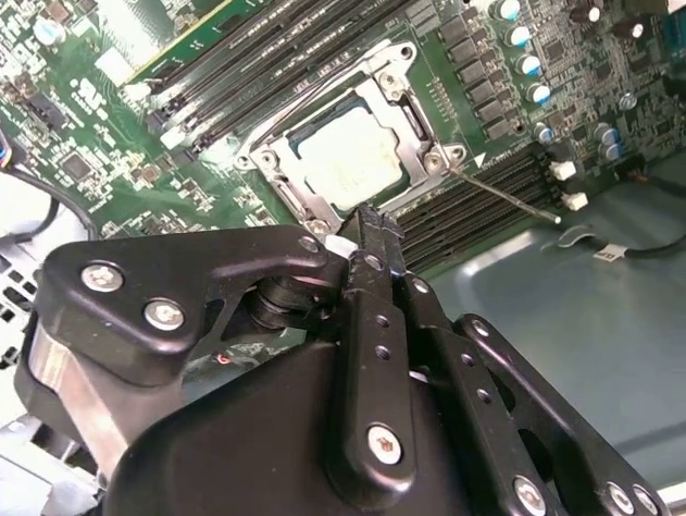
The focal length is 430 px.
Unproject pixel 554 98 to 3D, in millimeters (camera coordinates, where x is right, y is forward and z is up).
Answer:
(102, 207, 77)

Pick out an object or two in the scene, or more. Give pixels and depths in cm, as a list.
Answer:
- thin metal locking lever (504,193): 23.1 cm
- cpu cover (399,98): 20.3 cm

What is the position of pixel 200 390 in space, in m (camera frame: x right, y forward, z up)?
(-0.103, 0.310, -0.096)

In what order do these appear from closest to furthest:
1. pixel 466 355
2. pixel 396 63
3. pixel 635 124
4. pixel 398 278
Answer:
pixel 466 355
pixel 398 278
pixel 396 63
pixel 635 124

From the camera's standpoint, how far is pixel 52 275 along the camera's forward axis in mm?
65

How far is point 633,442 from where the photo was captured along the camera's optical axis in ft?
0.471

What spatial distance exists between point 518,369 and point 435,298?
3.0 centimetres

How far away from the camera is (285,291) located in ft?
0.351

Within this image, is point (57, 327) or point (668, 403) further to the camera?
point (668, 403)

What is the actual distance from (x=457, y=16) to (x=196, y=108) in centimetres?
12.4

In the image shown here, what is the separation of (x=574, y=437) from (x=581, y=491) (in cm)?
1.2

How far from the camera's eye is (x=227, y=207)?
233 millimetres

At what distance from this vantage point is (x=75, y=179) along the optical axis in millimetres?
222

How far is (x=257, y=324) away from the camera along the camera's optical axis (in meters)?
0.107

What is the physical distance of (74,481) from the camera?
229 millimetres

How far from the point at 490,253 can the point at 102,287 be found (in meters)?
0.222

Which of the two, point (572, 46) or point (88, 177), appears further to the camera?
point (88, 177)

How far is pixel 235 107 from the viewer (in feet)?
0.667
